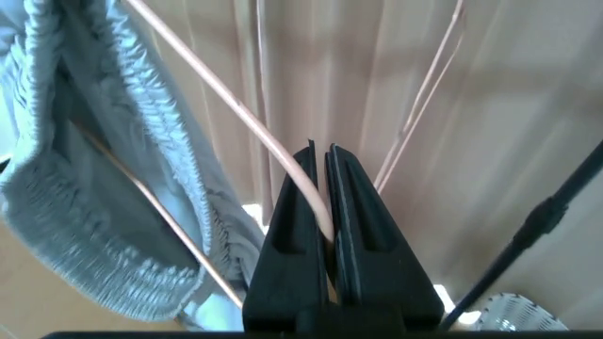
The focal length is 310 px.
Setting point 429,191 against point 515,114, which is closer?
point 515,114

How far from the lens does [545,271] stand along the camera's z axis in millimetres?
837

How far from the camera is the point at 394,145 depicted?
0.747 meters

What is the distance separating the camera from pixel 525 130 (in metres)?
0.625

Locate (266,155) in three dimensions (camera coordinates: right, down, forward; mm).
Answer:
(-111, -46, 994)

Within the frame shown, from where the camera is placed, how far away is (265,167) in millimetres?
1019

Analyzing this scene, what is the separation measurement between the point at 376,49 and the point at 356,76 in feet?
0.235

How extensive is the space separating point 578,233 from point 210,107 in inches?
40.66

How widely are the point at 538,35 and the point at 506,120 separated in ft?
0.573

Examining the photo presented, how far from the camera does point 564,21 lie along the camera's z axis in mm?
480

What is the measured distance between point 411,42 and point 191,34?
0.518 m

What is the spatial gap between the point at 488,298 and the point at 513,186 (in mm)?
282

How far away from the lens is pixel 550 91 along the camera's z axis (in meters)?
0.559

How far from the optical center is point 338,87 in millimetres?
704

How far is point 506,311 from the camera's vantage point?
27.57 inches

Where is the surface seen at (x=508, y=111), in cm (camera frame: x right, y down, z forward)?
(42.0, -11.8, 61.3)

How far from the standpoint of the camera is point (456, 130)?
26.87 inches

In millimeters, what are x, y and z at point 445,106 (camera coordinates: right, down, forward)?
(311, -135, 654)

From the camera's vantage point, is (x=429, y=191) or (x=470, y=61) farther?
(x=429, y=191)

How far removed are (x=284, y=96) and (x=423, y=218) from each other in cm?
55.2

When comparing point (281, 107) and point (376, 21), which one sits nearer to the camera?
point (376, 21)
